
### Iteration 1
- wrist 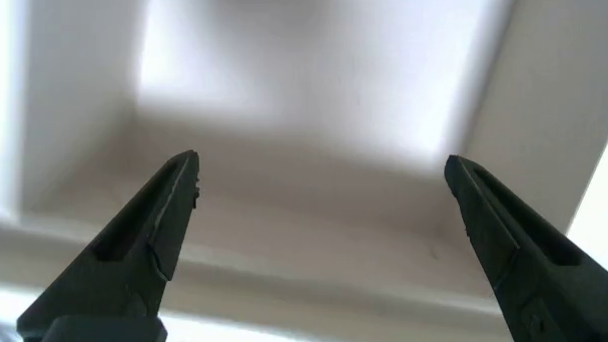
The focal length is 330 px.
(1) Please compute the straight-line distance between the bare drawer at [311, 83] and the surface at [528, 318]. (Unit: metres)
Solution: 0.258 m
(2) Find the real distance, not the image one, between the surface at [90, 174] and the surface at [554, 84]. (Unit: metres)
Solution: 0.332 m
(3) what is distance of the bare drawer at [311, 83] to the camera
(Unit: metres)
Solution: 0.305 m

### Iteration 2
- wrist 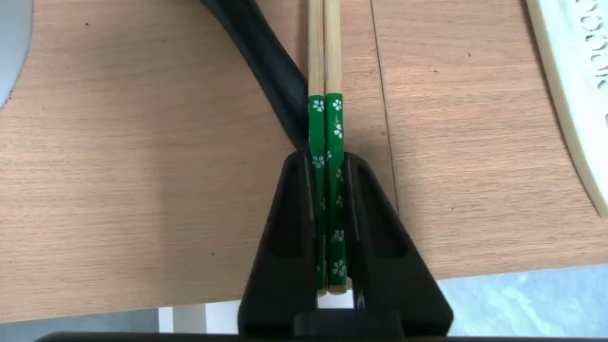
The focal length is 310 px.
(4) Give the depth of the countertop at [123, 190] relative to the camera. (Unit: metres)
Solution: 0.142 m
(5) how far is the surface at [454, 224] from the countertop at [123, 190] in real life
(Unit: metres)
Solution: 0.152 m
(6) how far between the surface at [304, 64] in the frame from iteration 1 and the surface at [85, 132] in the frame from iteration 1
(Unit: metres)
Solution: 0.184 m
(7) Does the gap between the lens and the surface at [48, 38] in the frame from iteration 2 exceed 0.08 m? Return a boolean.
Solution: true

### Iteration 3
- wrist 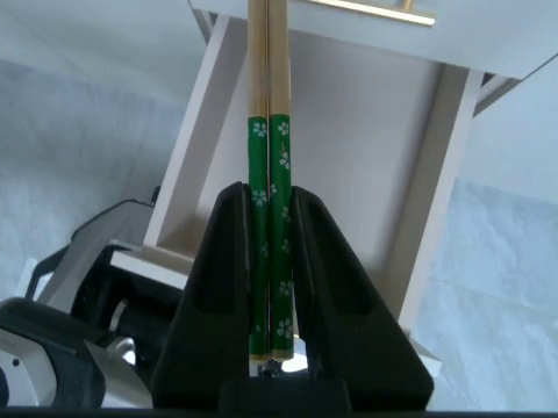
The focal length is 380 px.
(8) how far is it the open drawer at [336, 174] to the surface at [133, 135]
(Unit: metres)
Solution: 0.635 m
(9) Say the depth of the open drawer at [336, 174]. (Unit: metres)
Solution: 0.598 m
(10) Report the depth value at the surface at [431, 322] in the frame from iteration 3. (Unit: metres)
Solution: 0.913 m
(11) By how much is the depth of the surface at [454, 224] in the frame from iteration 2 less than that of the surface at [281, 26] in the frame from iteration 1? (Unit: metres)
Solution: 0.149 m
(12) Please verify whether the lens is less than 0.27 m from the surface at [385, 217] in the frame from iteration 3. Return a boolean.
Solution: false
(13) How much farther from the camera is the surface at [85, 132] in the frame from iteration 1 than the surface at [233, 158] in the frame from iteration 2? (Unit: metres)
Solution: 0.074 m
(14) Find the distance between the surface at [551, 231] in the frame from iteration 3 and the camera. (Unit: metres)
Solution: 0.895 m
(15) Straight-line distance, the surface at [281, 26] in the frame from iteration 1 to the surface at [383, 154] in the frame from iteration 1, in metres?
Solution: 0.151 m
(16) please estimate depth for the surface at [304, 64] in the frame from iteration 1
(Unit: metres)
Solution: 0.301 m
